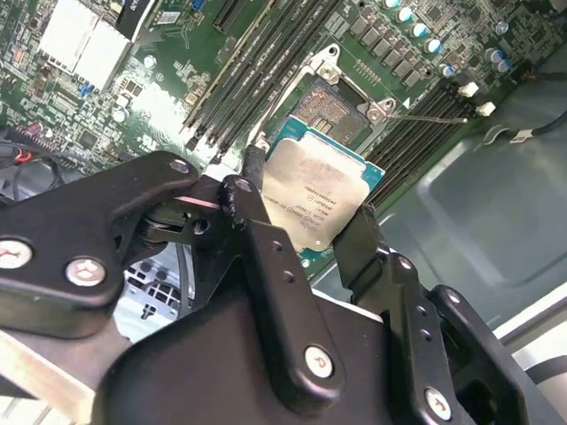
Input: is point (x=415, y=394) closer than 0.049 m to the camera
Write 1 for yes and 0 for no.
Output: 0
Input: Compare the depth of point (x=474, y=361) and point (x=471, y=172); which is closer to the camera?
Output: Point (x=474, y=361).
Input: How far does the camera sit from point (x=209, y=210) in metres?
Output: Around 0.104 m.
